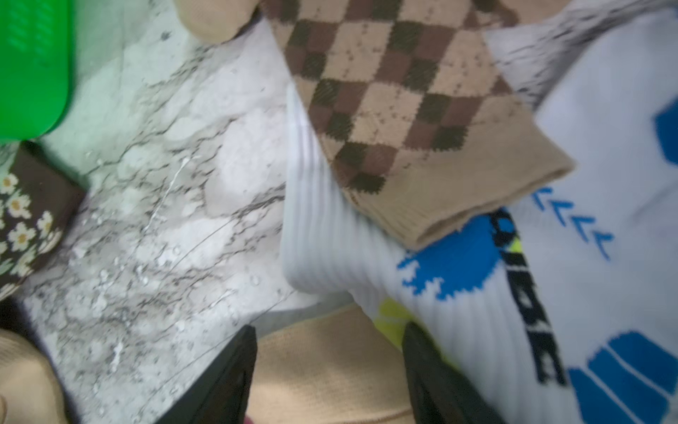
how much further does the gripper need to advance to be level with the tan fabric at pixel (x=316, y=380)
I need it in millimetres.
5 millimetres.
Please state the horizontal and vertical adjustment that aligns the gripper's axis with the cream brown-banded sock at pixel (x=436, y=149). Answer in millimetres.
Right by 43 millimetres / up by 64 millimetres.
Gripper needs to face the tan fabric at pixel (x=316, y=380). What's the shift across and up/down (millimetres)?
Left by 7 millimetres / down by 34 millimetres.
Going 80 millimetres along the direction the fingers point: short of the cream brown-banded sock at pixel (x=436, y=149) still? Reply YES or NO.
NO.
